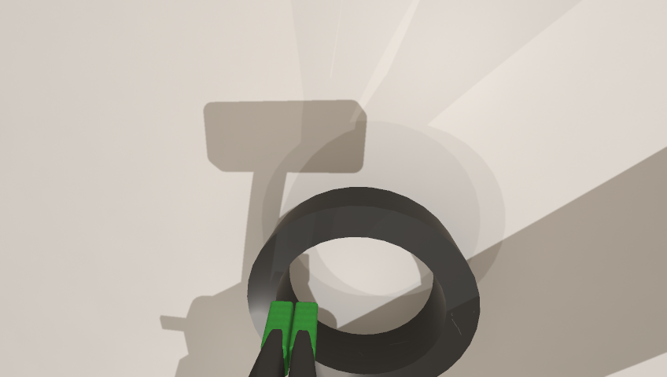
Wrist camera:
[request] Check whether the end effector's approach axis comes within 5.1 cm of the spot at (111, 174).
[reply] Nope
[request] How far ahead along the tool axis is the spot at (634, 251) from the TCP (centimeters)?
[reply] About 3.1 cm
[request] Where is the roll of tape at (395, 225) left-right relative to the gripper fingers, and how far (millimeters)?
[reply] Right 38 mm
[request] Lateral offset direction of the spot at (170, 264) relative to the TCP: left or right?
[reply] Left
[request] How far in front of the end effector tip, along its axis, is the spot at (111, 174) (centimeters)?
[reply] About 6.2 cm
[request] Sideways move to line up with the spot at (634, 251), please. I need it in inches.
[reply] Right 6.0 in
